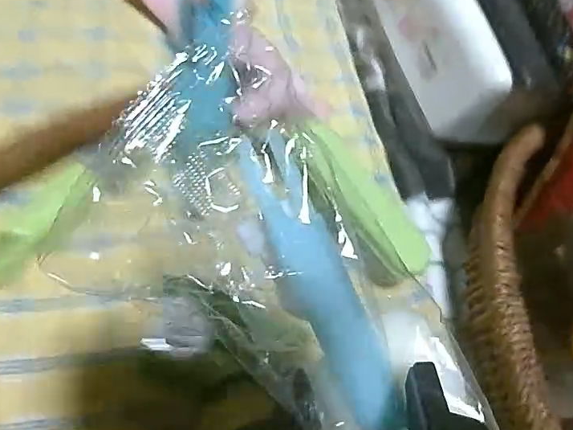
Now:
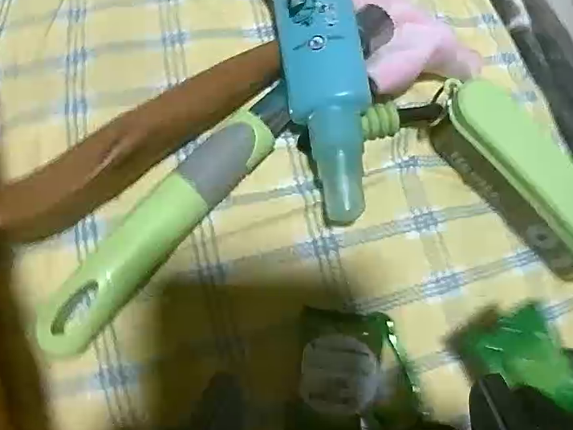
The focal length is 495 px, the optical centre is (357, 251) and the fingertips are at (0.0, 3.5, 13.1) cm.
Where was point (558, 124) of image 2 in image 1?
[391, 166]
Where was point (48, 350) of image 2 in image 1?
out of view
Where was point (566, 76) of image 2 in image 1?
[409, 130]
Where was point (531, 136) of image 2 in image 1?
[359, 170]
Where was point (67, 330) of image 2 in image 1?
out of view
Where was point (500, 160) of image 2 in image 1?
[321, 182]
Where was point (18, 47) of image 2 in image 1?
out of view
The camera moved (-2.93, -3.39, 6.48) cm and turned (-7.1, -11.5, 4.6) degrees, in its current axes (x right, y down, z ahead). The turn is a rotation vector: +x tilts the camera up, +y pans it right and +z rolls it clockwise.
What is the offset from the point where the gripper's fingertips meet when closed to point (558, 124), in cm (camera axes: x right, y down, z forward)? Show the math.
Match in image 1: (391, 166)
Lens distortion: too large to triangulate
Depth by eye ≈ 25.6 cm
Right of the camera ≈ 11.4 cm
Down from the camera ≈ -7.2 cm
From the fingertips = (right, down, depth) - fingertips = (11.4, -7.2, 25.6) - (0.0, 3.5, 13.1) = (11.4, -10.7, 12.5) cm
Between the fingers? no
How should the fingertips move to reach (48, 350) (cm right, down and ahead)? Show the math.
Match in image 1: out of view, so can't triangulate
Depth by eye ≈ 15.1 cm
Right of the camera ≈ -11.1 cm
Down from the camera ≈ 3.6 cm
From the fingertips = (right, down, depth) - fingertips = (-11.1, 3.6, 15.1) - (0.0, 3.5, 13.1) = (-11.1, 0.1, 2.0) cm
Between the fingers? no
